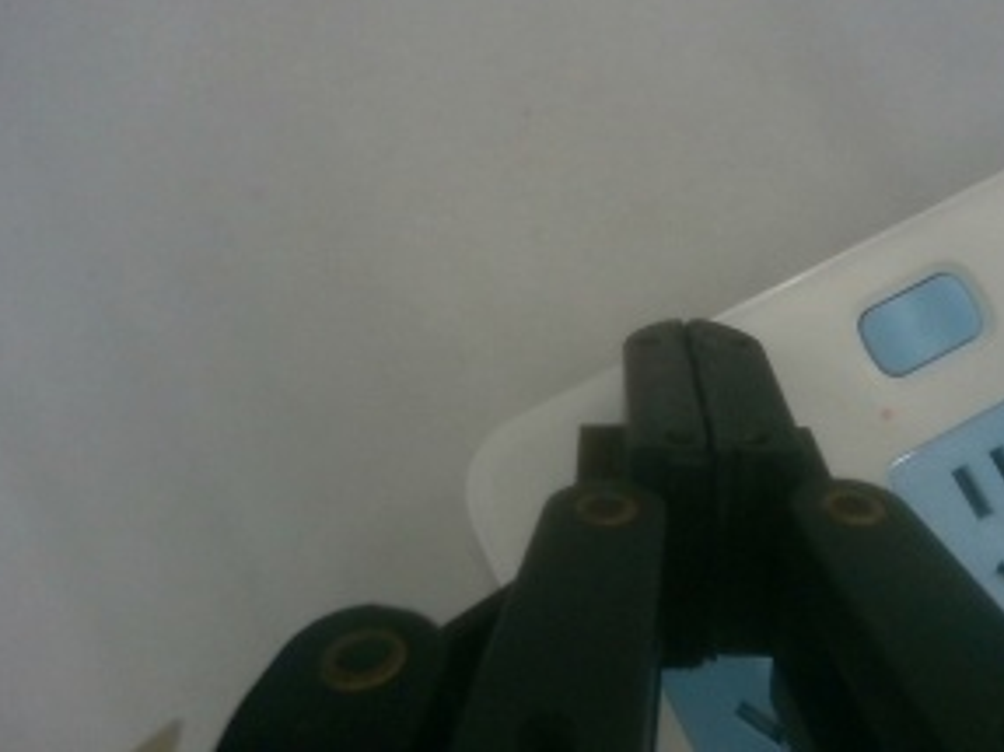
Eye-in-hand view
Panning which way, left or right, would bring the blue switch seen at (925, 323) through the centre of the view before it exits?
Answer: Right
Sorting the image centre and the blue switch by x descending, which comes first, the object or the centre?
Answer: The object
